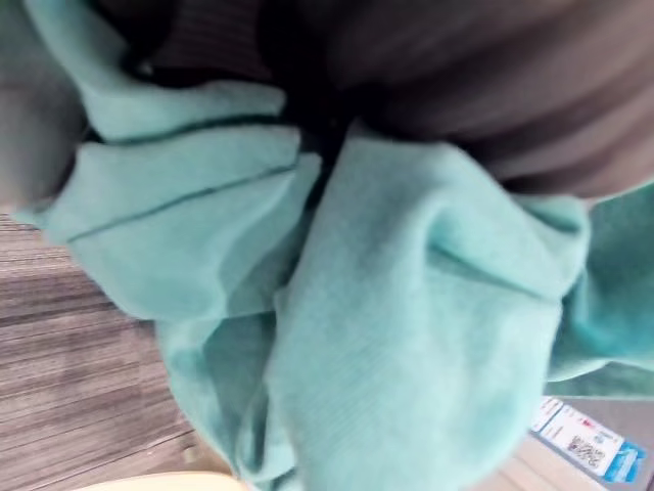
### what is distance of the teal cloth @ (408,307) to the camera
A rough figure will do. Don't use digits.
six centimetres

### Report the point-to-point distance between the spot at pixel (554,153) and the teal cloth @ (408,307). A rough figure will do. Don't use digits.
four centimetres

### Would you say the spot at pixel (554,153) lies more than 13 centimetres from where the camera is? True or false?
false

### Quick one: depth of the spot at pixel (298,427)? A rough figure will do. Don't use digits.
six centimetres

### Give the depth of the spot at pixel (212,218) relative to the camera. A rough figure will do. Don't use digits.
six centimetres

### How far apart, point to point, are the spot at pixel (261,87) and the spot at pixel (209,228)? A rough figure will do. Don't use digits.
three centimetres

